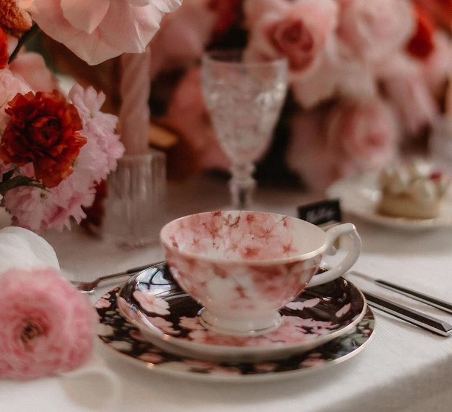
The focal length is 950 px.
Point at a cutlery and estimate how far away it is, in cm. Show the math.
Location: (97, 281)
Edges: (75, 286), (162, 262)
Span in the image = sqrt((162 - 75)**2 + (286 - 262)**2) = 90 px
Real span ~ 6.8 cm
Distance = focal length * real span / span in the image = 950 * 6.8 / 90 = 71.8 cm
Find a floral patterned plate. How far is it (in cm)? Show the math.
Location: (220, 370)
Edges: (100, 337), (359, 351)
Span in the image = sqrt((359 - 100)**2 + (351 - 337)**2) = 259 px
Real span ~ 16.0 cm
Distance = focal length * real span / span in the image = 950 * 16.0 / 259 = 58.7 cm
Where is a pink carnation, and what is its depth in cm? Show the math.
Location: (82, 178)
Edges: (33, 231), (109, 114)
Span in the image = sqrt((109 - 33)**2 + (231 - 114)**2) = 140 px
Real span ~ 10.1 cm
Distance = focal length * real span / span in the image = 950 * 10.1 / 140 = 68.5 cm
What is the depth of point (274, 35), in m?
0.930
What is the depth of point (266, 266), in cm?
59.3
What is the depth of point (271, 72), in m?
0.883
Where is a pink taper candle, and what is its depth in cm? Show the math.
Location: (135, 101)
Edges: (133, 153), (136, 54)
Span in the image = sqrt((136 - 133)**2 + (153 - 54)**2) = 99 px
Real span ~ 8.6 cm
Distance = focal length * real span / span in the image = 950 * 8.6 / 99 = 82.5 cm
